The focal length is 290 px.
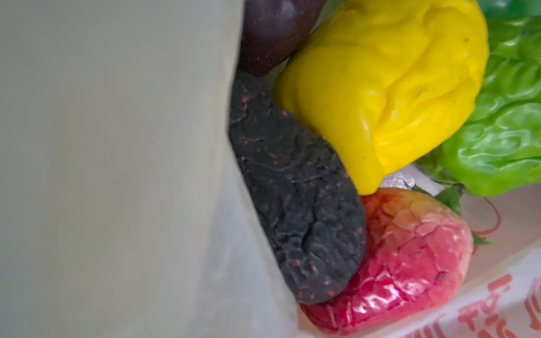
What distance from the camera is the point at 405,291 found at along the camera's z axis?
114 millimetres

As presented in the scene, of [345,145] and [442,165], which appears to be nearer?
[345,145]

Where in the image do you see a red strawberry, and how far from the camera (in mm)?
[405,261], 114 mm

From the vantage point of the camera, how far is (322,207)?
0.328 feet

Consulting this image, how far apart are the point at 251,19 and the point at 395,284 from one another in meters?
0.106

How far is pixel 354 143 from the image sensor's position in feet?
0.367

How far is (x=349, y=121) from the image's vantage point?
0.110 meters

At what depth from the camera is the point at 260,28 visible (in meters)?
0.115

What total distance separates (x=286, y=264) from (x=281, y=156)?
0.033 meters

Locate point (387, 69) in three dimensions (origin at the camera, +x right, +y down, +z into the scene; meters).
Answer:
(0.038, -0.031, 0.109)

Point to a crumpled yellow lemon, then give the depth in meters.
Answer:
[387, 70], 0.109 meters

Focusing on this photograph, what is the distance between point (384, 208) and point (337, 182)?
0.032 meters

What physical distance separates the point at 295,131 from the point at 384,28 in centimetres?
4.5

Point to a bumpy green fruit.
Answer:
[540, 98]

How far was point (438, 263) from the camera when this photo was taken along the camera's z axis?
118 millimetres

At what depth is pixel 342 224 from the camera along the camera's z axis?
0.102 meters

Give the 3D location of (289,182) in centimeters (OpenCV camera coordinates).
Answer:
(0.5, 0.5, 9.8)

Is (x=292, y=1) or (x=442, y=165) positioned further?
(x=442, y=165)

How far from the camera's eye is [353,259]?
10.5 centimetres
